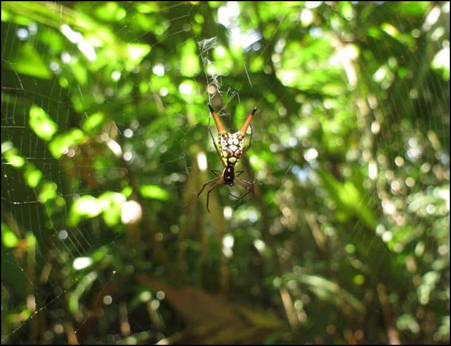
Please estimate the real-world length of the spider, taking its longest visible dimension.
About 1.0 in.
